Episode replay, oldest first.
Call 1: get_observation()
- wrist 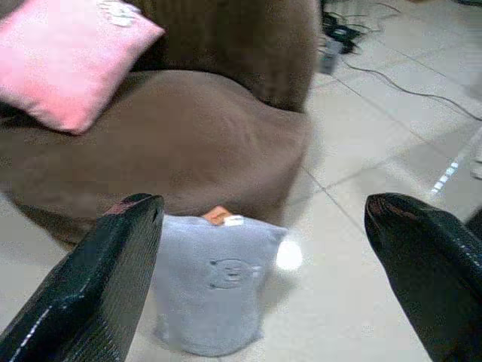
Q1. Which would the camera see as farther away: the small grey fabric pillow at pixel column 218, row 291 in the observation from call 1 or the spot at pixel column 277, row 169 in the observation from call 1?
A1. The spot at pixel column 277, row 169 in the observation from call 1.

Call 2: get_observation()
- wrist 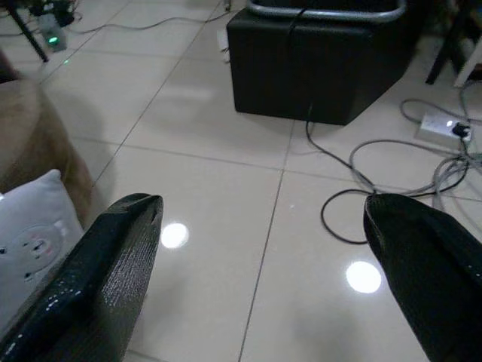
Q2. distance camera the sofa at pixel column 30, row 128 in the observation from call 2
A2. Roughly 0.615 m.

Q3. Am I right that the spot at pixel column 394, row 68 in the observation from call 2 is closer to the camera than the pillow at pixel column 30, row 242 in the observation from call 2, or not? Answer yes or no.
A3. No.

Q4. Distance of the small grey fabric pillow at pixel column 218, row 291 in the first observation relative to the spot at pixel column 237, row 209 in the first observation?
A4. I'd say 0.169 m.

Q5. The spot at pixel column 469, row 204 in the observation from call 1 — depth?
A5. I'd say 1.019 m.

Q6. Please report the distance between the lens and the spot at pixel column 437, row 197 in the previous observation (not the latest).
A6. 1.037 m, roughly.

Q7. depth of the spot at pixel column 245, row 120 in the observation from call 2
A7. Depth: 1.058 m.

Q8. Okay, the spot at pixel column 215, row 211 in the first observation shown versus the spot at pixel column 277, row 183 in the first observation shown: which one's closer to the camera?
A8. The spot at pixel column 215, row 211 in the first observation shown sits closer.

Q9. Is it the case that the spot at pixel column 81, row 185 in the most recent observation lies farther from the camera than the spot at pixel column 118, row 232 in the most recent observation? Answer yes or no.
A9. Yes.

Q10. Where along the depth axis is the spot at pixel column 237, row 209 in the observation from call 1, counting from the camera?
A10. Close to 0.642 m.

